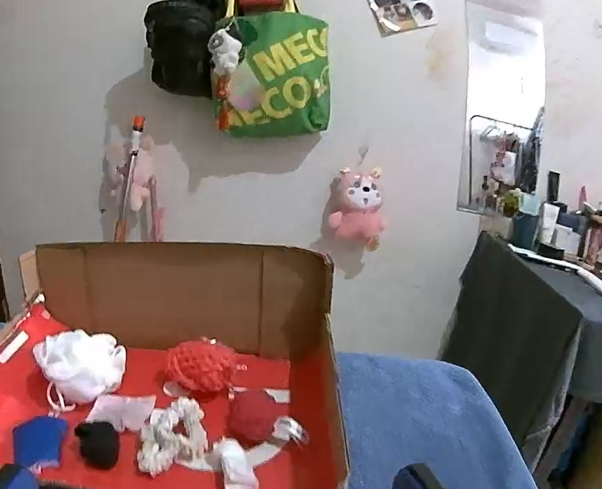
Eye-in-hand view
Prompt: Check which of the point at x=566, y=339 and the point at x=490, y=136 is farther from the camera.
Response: The point at x=490, y=136

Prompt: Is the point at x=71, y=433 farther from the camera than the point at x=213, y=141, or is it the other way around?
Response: The point at x=213, y=141

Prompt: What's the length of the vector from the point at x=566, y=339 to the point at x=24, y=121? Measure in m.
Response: Approx. 1.80 meters

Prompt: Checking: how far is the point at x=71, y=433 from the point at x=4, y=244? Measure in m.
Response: Approx. 1.53 meters

